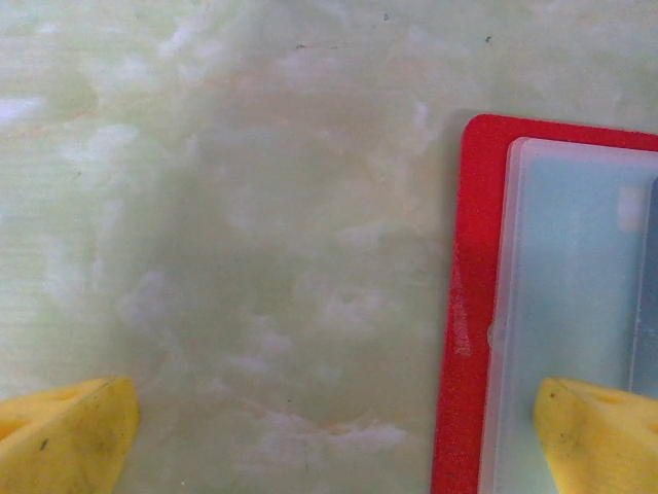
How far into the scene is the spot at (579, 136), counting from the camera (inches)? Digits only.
4.1
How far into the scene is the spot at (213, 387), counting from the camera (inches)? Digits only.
3.8
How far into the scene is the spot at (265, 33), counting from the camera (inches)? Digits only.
4.2
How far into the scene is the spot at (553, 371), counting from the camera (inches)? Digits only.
3.9
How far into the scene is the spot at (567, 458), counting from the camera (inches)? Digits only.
3.3
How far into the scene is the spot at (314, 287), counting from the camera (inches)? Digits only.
3.9
